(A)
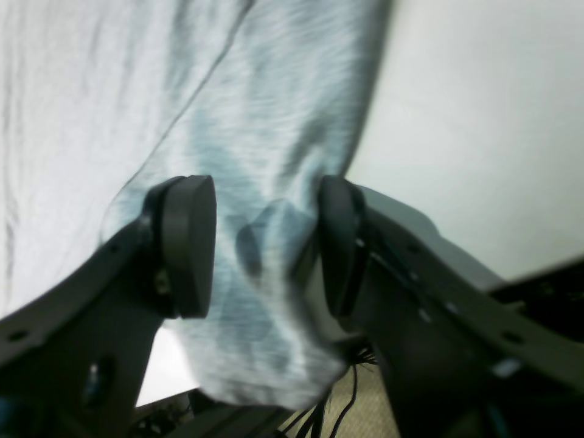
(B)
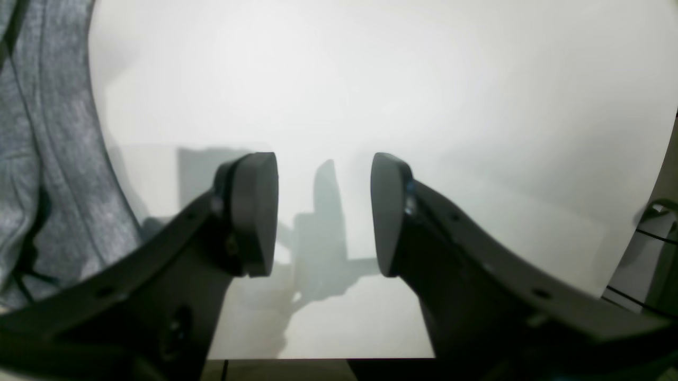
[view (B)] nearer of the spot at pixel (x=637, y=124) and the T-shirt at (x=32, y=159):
the T-shirt at (x=32, y=159)
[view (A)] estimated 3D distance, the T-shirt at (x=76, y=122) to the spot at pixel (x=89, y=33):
0.061 meters
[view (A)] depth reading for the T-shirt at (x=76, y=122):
0.238 meters
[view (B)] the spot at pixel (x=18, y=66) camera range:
0.103 meters
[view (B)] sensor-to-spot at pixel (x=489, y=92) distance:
0.169 meters
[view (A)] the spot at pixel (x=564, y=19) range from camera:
0.081 meters
